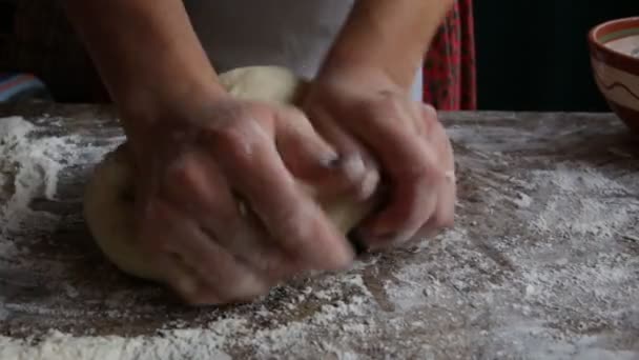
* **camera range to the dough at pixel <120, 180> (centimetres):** 85.8
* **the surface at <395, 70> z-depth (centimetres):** 88.5
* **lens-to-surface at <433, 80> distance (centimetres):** 128.2
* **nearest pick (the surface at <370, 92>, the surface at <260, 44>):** surface at <370, 92>
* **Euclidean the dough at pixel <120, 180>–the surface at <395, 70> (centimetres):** 22.2
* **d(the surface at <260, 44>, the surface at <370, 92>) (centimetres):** 29.8
